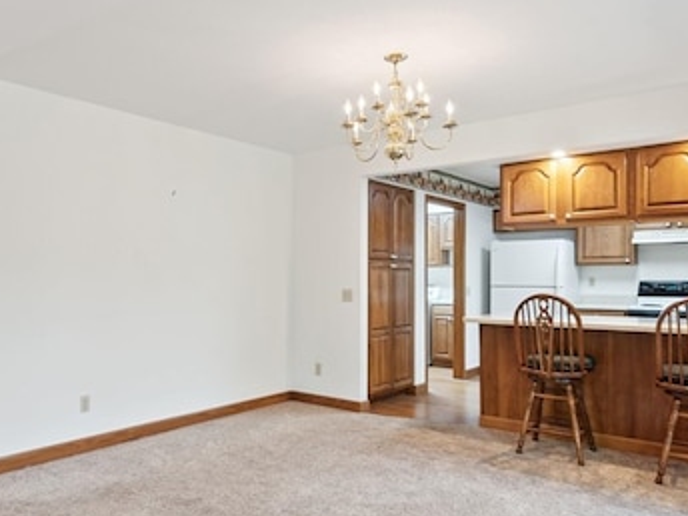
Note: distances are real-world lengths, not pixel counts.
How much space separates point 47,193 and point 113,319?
98 centimetres

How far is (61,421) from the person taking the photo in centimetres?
378

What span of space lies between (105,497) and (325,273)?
2.94 meters

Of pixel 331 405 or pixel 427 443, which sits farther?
pixel 331 405

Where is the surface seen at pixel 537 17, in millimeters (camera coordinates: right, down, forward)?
(864, -1094, 2867)

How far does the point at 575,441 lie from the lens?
4.13m

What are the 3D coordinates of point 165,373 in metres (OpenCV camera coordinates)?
(-1.38, 0.88, 4.51)

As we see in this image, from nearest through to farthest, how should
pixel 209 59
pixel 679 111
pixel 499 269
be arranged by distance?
1. pixel 209 59
2. pixel 679 111
3. pixel 499 269

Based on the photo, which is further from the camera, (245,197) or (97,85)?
(245,197)

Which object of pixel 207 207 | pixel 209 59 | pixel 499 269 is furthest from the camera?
pixel 499 269

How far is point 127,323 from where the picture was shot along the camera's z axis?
13.9 ft

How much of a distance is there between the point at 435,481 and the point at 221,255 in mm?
2537

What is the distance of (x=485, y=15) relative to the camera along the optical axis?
2.83 meters

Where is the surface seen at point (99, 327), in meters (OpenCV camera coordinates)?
(-1.70, 0.48, 4.03)

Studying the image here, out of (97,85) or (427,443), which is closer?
(97,85)

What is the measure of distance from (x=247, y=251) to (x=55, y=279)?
72.7 inches

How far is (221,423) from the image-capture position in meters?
4.76

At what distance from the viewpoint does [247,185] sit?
5335mm

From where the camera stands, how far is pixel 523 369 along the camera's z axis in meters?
4.23

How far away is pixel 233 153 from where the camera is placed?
17.0ft

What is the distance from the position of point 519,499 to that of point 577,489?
1.33ft

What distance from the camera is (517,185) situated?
486 cm

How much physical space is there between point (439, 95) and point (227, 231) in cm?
212
